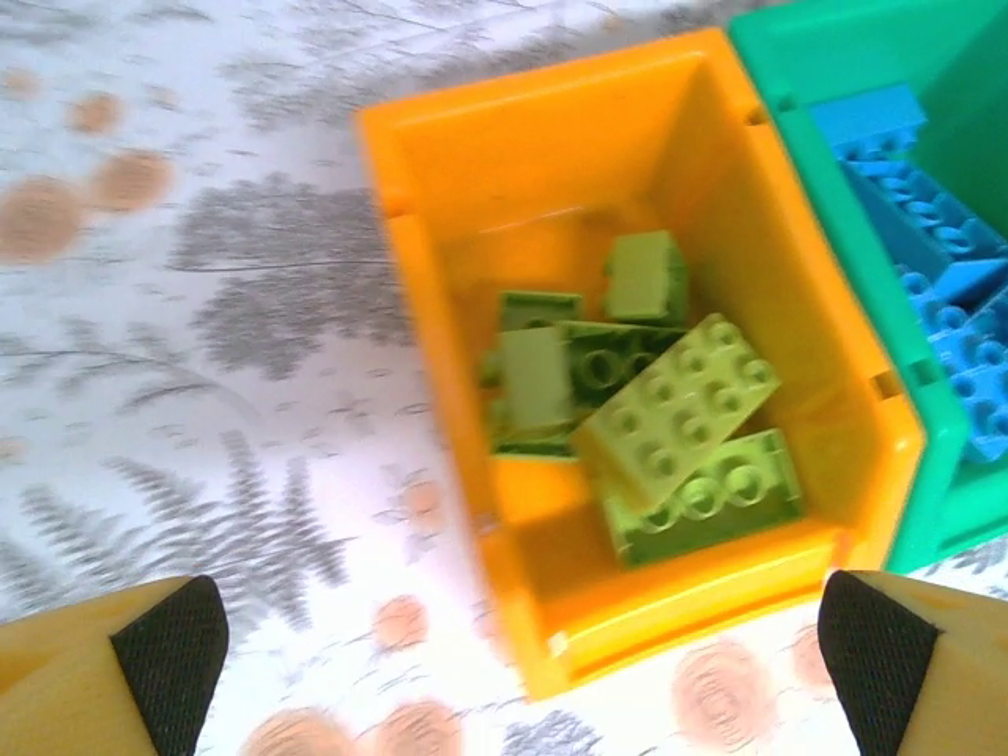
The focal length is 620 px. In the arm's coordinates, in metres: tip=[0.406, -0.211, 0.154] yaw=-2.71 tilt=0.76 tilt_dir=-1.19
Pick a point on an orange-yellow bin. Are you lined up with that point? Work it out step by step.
Orange-yellow bin: pixel (509, 180)
Going straight down, the gripper lands at: (509, 592)
Error right in the picture ≈ 0.003 m
Error up in the picture ≈ 0.140 m
Picture right, in the arm's axes = (cos(yaw), sin(yaw)) = (cos(-2.71), sin(-2.71)) = (-0.908, -0.418)
Picture up, in the arm's axes = (-sin(yaw), cos(yaw)) = (0.418, -0.908)
Move = error right × picture right + error up × picture up = 0.003 × (-0.908, -0.418) + 0.140 × (0.418, -0.908) = (0.056, -0.128) m
Target = tip + move = (0.406, -0.211) + (0.056, -0.128) = (0.462, -0.339) m
Distance to move = √(0.056² + (-0.128)²) = 0.140 m
Lined up (within 0.02 m)? 0.140 ≥ 0.02, so no
